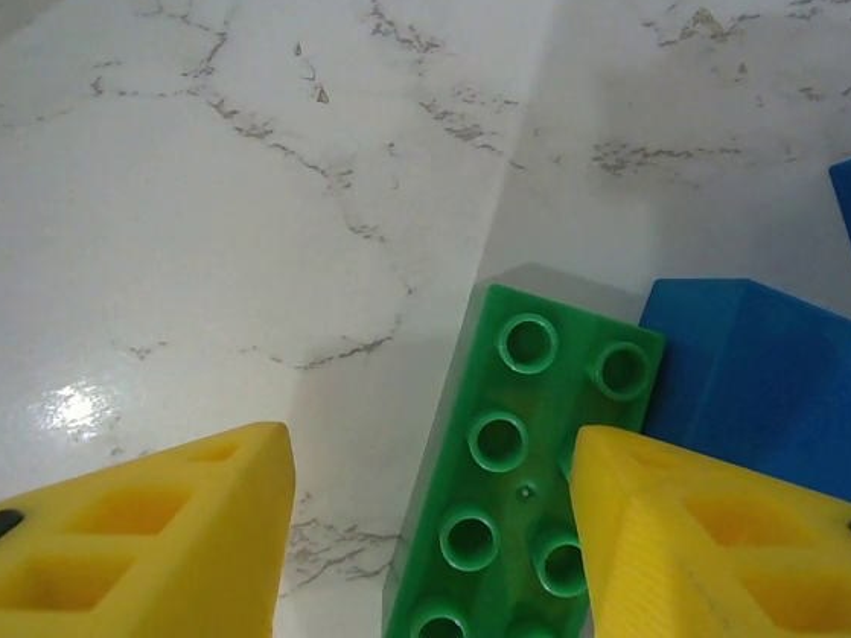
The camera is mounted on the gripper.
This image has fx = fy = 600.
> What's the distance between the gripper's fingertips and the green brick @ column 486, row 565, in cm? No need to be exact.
Around 2 centimetres
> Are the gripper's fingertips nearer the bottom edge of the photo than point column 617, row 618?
No
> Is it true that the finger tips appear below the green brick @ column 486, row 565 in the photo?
No
